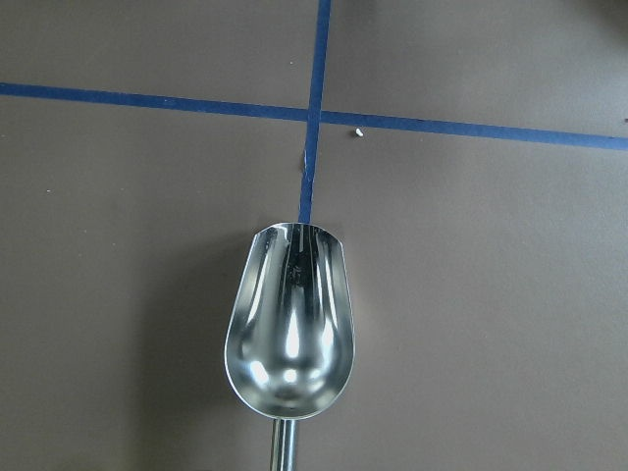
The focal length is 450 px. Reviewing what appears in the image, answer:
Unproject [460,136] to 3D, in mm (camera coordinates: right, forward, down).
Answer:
(120, 374, -80)

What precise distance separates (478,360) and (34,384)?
1.223 feet

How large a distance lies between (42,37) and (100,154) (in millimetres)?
108

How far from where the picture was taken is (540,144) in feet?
1.227

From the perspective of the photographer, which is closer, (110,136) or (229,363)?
(229,363)

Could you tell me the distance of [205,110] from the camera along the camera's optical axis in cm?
37.4

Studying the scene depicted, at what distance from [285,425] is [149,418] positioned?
0.119m

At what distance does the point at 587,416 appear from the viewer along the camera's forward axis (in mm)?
380

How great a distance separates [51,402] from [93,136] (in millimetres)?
226

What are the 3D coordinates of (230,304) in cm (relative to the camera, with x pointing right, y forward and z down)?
(-7.1, 37.8, 5.9)

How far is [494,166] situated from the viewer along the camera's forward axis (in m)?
0.375

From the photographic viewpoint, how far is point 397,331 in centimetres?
37.9

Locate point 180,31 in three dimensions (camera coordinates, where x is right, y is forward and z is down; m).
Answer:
(-0.111, 0.373, -0.166)

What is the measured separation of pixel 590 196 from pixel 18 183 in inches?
18.70

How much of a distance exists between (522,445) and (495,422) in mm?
31

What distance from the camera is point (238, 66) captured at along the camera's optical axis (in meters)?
0.373

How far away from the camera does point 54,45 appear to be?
1.225ft

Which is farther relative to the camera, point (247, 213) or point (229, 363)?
point (247, 213)

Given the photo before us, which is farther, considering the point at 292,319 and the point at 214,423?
the point at 214,423

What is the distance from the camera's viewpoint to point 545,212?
376 mm

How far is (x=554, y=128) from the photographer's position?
0.374 metres
